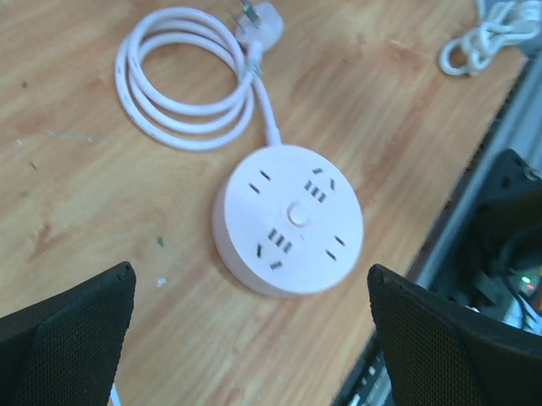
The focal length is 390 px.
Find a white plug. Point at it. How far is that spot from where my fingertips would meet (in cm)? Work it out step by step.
Where the fingertips would meet: at (249, 270), depth ≈ 14.9 cm
White plug: at (261, 23), depth ≈ 28.7 cm
Ahead = object depth - fingertip depth = 28.7 - 14.9 = 13.8 cm
Right of the fingertips ≈ 0.9 cm
Down from the fingertips ≈ -16.5 cm
Total distance = sqrt(ahead^2 + right^2 + down^2) = sqrt(13.8^2 + 0.9^2 + (-16.5)^2) = 21.5 cm
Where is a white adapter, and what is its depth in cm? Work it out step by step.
Position in the image: (288, 224)
Opposite edges: (276, 146), (298, 296)
Apparent size = sqrt((298 - 276)^2 + (296 - 146)^2) = 152 px
Real size ≈ 10.0 cm
Depth = focal length * real size / apparent size = 390 * 10.0 / 152 = 25.7 cm
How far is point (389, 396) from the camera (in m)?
0.276
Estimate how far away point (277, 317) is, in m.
0.262
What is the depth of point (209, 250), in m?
0.258
